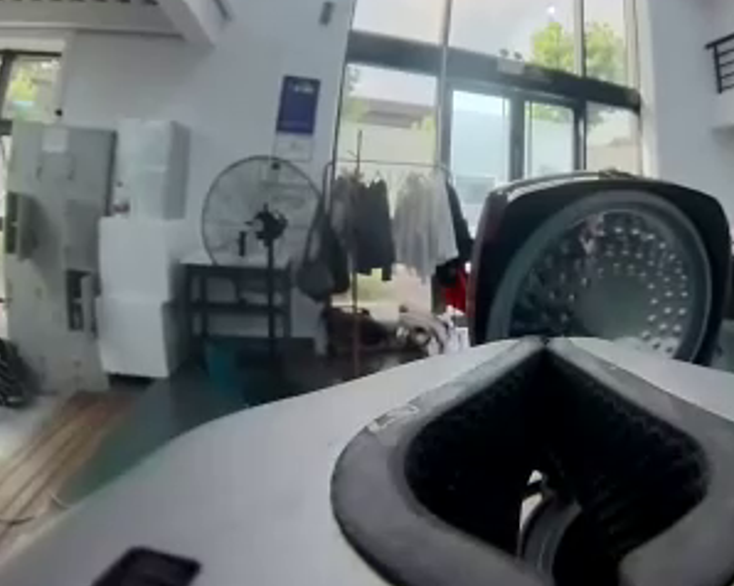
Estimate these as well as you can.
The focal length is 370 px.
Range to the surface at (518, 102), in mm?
3143
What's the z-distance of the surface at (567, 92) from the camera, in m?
3.100
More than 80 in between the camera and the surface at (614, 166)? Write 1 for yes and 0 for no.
1
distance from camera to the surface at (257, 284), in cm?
291.4
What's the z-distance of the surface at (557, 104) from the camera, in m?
3.162
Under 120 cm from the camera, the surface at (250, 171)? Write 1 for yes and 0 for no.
0
